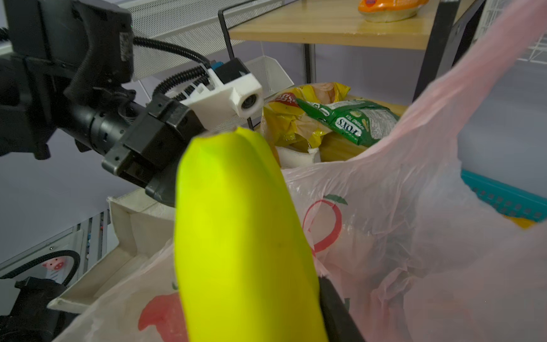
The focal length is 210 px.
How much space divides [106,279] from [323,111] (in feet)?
1.102

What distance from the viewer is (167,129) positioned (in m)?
0.164

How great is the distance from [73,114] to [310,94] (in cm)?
31.1

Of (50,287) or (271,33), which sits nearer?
(271,33)

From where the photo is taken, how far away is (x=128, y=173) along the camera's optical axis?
0.506 ft

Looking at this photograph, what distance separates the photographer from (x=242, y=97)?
208 millimetres

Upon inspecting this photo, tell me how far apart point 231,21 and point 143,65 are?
0.182m

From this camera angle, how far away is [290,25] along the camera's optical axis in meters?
0.275

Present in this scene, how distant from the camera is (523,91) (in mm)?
318

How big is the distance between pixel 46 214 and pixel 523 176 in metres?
1.034

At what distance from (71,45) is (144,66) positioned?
258 millimetres

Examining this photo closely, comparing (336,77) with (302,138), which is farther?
(336,77)

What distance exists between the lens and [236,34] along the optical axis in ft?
1.045

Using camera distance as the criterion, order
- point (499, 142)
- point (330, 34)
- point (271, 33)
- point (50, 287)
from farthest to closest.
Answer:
point (499, 142) > point (50, 287) > point (271, 33) > point (330, 34)

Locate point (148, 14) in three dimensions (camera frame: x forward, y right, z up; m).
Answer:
(0.439, -0.255, 0.301)

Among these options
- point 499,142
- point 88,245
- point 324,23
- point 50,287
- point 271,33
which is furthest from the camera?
point 88,245

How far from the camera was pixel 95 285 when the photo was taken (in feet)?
0.762

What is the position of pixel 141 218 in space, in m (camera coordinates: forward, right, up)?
(0.302, -0.184, -0.062)

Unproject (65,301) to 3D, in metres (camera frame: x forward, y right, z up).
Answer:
(0.212, -0.202, -0.118)

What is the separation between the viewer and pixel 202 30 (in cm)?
38.5

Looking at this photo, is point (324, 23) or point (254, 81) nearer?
point (254, 81)

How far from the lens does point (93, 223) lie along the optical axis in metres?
0.601

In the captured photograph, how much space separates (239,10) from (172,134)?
0.264 metres
